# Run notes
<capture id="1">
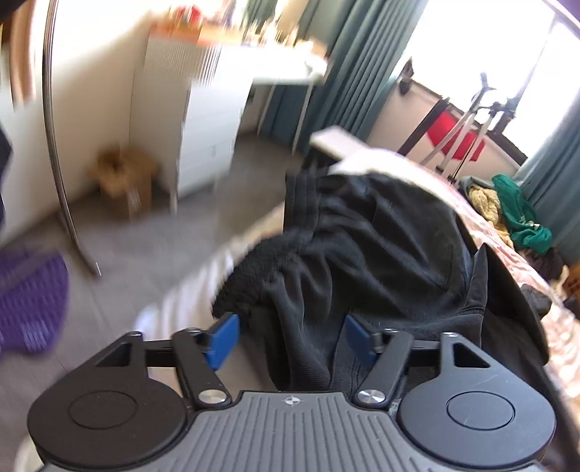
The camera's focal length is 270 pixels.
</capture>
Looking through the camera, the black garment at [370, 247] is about 1.1 ft away.
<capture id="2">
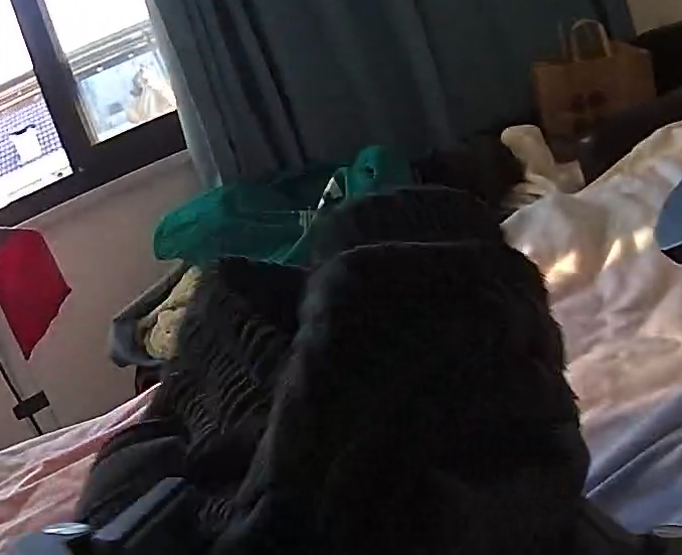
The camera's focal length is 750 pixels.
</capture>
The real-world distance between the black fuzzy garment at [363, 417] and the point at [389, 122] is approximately 5.5 ft.
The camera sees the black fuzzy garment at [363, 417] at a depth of 0.4 ft.
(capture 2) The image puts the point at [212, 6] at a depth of 5.3 ft.
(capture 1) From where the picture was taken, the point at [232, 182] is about 4.9 ft away.
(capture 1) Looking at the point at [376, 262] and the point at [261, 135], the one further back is the point at [261, 135].
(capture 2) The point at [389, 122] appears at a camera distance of 5.7 ft.
